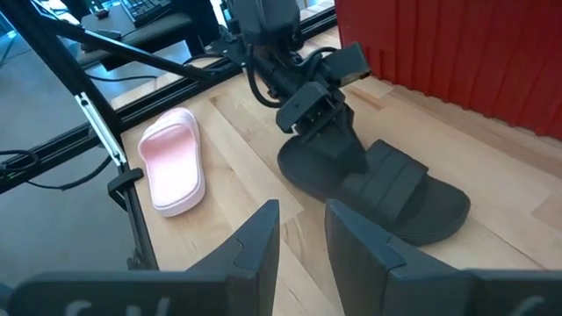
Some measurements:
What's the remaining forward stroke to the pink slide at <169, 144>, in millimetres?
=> Close to 361 mm.
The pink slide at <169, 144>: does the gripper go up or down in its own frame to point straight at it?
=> For pointing at the pink slide at <169, 144>, the required vertical shift in the tool frame is down.
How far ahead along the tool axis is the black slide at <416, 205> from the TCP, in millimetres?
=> Something like 187 mm.
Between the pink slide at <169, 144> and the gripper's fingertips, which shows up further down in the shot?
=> In the shot, the gripper's fingertips appear further down.
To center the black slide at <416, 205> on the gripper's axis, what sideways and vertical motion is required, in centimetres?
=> Shift 14.7 cm to the right and 10.7 cm down.
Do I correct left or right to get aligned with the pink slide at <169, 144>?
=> Left, no doubt.
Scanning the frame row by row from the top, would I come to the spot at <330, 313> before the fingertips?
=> No.
